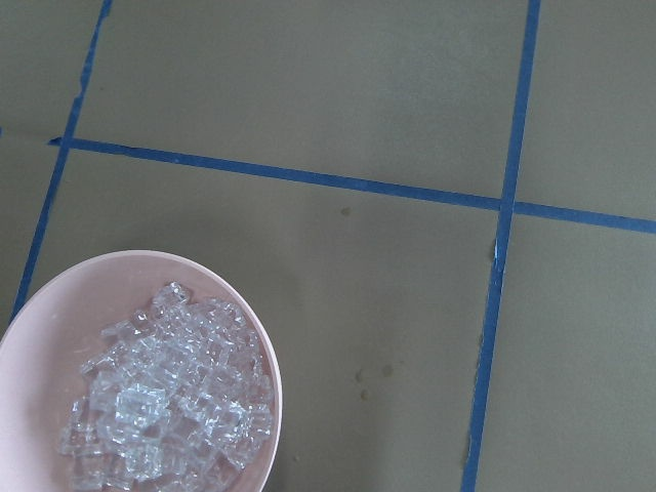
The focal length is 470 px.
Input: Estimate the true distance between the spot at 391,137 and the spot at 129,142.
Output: 24.1 cm.
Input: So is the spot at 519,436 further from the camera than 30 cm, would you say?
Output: Yes.
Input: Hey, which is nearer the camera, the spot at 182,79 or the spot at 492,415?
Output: The spot at 492,415.
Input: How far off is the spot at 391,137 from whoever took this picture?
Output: 41.3 cm.
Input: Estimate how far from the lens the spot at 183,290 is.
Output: 36.9 cm.
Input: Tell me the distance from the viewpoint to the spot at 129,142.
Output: 44.1 cm.
